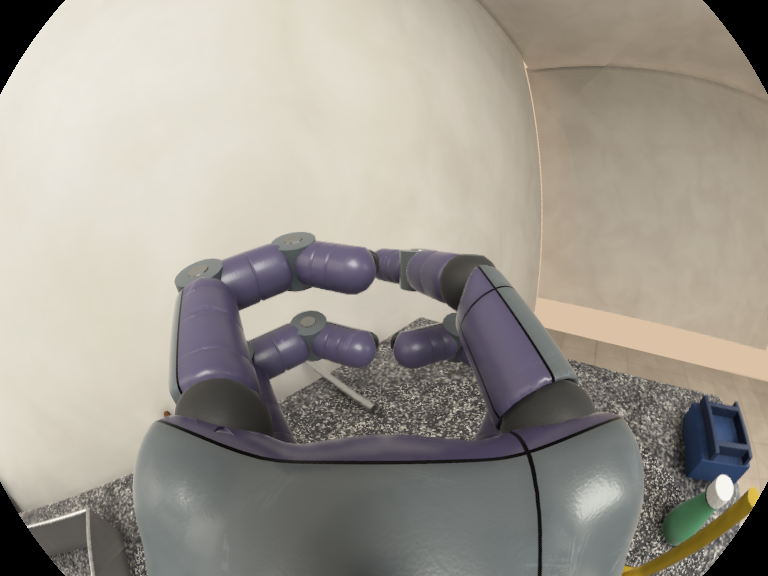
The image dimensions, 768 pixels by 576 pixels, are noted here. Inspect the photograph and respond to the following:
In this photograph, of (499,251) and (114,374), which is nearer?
(114,374)

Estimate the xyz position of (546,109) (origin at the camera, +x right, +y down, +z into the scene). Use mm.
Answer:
(1709, -1878, 1888)

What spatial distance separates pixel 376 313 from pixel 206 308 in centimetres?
64.2

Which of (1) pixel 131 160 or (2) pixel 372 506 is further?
(1) pixel 131 160

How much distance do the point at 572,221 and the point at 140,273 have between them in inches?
122.20

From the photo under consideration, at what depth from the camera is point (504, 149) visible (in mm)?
1215

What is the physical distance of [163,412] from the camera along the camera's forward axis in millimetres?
326

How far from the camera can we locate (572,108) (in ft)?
5.529

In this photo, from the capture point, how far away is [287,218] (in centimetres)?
47.2

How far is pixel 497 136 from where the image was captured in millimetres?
1129

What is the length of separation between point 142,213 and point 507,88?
6.395ft

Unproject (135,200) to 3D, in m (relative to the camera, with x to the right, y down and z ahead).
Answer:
(-0.394, -0.139, 0.259)

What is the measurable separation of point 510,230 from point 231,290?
5.226 feet

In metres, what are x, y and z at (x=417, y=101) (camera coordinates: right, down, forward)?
(0.105, -0.587, 0.665)

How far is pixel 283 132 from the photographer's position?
0.420 m

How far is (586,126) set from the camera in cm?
166.8

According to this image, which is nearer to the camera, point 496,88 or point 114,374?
point 114,374

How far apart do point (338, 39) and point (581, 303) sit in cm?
311.7

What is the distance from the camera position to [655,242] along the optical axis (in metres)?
1.521

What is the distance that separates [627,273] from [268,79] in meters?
3.142

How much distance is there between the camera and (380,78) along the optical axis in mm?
549

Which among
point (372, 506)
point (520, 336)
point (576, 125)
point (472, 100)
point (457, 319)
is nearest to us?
point (372, 506)

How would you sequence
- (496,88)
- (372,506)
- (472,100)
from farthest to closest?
(496,88)
(472,100)
(372,506)
